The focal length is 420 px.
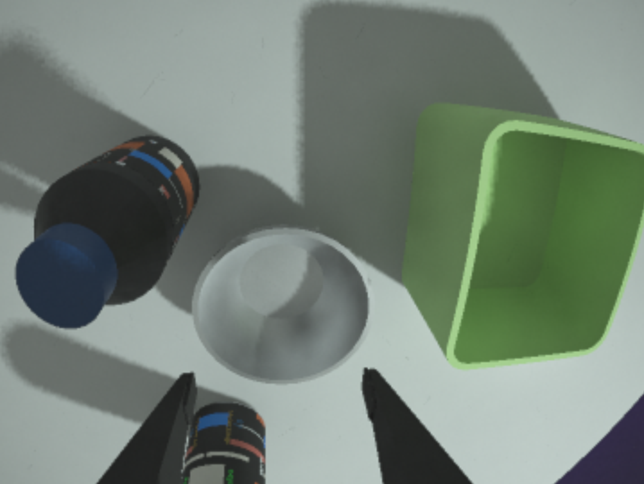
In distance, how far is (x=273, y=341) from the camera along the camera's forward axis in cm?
23.8

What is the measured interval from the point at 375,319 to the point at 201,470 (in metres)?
0.138

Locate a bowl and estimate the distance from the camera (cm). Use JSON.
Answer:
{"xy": [282, 305], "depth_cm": 24.1}

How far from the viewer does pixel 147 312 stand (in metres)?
0.237

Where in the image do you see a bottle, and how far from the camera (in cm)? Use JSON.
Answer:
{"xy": [106, 230], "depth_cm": 11.8}

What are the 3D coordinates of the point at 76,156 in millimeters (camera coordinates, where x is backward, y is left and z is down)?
(-197, 129, -48)

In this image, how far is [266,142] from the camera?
0.209 meters

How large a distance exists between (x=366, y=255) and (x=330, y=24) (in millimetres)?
126

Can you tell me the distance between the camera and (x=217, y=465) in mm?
214

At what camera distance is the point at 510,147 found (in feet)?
0.729

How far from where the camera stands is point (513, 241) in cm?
24.5

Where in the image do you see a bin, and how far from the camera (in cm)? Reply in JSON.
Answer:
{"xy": [528, 235], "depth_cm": 24.5}

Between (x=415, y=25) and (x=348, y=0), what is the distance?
0.117 feet

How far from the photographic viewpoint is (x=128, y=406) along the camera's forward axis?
0.264 metres

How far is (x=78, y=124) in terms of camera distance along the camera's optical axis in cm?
19.1

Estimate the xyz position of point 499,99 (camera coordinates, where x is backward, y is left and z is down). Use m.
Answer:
(-0.214, -0.099, -0.079)
